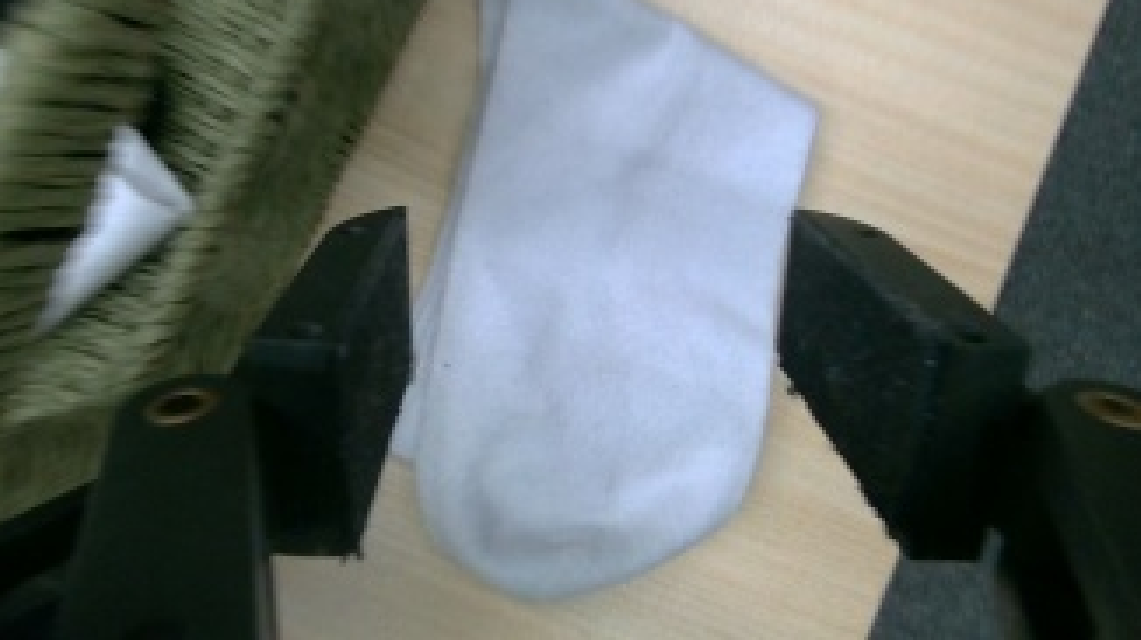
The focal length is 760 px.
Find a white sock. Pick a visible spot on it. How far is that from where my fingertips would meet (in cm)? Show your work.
Where the fingertips would meet: pixel (590, 264), depth ≈ 11.2 cm
White sock: pixel (596, 316), depth ≈ 19.4 cm
Ahead = object depth - fingertip depth = 19.4 - 11.2 = 8.2 cm
Right of the fingertips ≈ 0.8 cm
Down from the fingertips ≈ 1.8 cm
Total distance = √(ahead² + right² + down²) = √(8.2² + 0.8² + 1.8²) = 8.4 cm
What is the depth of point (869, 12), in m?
0.197
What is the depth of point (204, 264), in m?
0.130
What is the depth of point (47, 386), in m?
0.190
